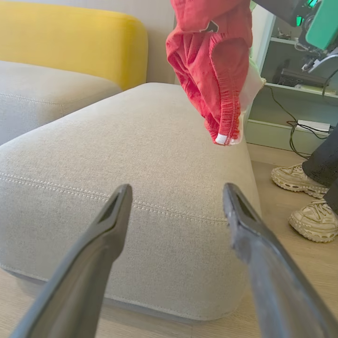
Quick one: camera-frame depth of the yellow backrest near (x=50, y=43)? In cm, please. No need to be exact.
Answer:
Approximately 123 centimeters.
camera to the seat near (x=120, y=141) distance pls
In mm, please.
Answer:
Around 492 millimeters.
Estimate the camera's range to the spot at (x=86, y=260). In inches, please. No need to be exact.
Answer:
I'd say 3 inches.
